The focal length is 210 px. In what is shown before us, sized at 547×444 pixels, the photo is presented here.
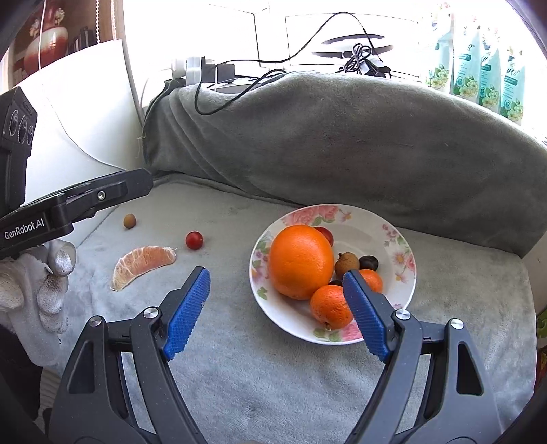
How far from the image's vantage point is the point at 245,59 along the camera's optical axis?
757 millimetres

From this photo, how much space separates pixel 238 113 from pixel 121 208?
349 millimetres

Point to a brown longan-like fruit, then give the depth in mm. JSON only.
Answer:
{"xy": [347, 263], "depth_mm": 205}

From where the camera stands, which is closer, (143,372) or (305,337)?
(143,372)

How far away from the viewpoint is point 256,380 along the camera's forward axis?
0.144 m

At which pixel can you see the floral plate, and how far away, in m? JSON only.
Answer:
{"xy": [393, 246], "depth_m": 0.216}

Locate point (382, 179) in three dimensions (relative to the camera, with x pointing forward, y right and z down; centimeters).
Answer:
(24.1, 13.7, -4.7)

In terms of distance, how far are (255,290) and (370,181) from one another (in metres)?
0.193

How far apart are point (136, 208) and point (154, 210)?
0.059 m

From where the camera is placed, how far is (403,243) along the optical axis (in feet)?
0.682

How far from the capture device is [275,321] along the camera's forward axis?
16.4 centimetres

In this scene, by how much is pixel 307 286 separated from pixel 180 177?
0.377 metres

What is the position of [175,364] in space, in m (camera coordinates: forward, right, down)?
(0.154, -0.100, 0.148)

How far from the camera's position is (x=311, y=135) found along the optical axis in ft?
0.764

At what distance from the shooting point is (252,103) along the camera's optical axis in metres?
0.230

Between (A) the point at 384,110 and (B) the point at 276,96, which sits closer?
(A) the point at 384,110

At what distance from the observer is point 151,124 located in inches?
14.05

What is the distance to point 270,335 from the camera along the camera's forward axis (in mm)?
180
